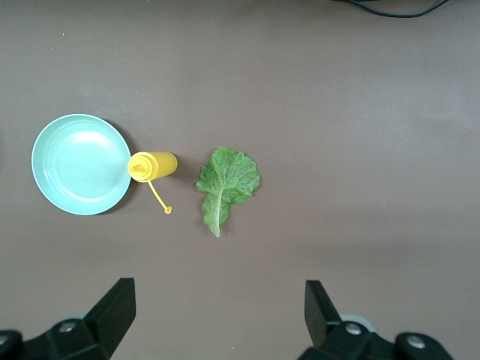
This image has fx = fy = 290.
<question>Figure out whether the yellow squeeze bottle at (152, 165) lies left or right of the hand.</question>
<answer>left</answer>
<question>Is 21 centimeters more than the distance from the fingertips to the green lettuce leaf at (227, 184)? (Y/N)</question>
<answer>N</answer>
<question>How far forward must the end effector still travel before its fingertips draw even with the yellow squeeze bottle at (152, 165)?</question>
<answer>0.288 meters</answer>
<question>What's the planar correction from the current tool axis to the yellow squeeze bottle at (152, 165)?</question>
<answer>left: 0.123 meters / up: 0.051 meters</answer>
